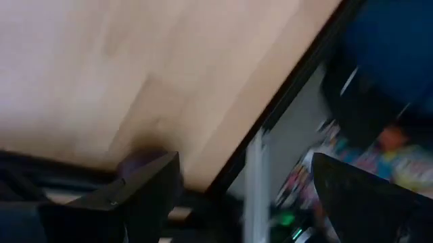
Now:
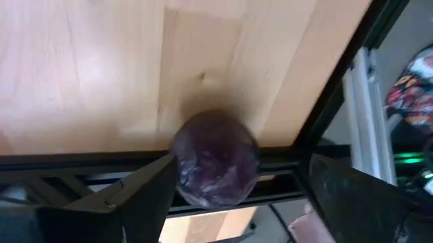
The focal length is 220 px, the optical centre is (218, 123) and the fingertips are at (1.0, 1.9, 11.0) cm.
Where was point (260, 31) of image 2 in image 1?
[201, 102]
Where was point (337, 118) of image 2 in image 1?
[239, 177]
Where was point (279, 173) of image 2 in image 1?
[193, 210]
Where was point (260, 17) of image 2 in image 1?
[202, 95]
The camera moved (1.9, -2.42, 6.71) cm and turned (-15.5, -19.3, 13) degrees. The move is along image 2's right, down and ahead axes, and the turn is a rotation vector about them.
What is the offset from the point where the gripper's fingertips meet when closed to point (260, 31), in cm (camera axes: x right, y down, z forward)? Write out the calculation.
In image 1: (201, 102)
Lens distortion: small
Without the rotation = (201, 102) rotated by (15.5, 19.3, -13) degrees = (265, 33)
Shift in x = 265 - 260 = 5 px, too small to triangulate
Depth ~ 14.7 cm
Right of the camera = (x - centre x) * depth / focal length = (260 - 218) * 14.7 / 220 = 2.8 cm
Down from the camera = (y - centre y) * depth / focal length = (31 - 123) * 14.7 / 220 = -6.1 cm
Offset = (right, down, depth) - fingertips = (2.8, -6.1, 14.7) - (1.0, 1.9, 11.0) = (1.8, -8.0, 3.7) cm
Is that point where the fingertips would close? no
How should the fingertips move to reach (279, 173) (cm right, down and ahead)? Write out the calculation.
In image 1: (193, 210)
Lens distortion: small
Without the rotation = (193, 210) rotated by (15.5, 19.3, -13) degrees = (280, 143)
Shift in y = 143 - 173 = -30 px
Pixels from centre = 143 - 123 = 20 px
Depth = (focal length * move down - pixels from centre * move ahead) / shift = (220 * (-2.42) - 20 * 6.71) / (-30) = (-532.4 - 134.2) / (-30) = -666.6 / (-30) = 22.2 cm
Right of the camera = (x - centre x) * depth / focal length = (279 - 218) * 22.2 / 220 = 6.2 cm
Down from the camera = (y - centre y) * depth / focal length = (173 - 123) * 22.2 / 220 = 5.0 cm
Offset = (right, down, depth) - fingertips = (6.2, 5.0, 22.2) - (1.0, 1.9, 11.0) = (5.2, 3.1, 11.2) cm
Is that point where the fingertips would close? no
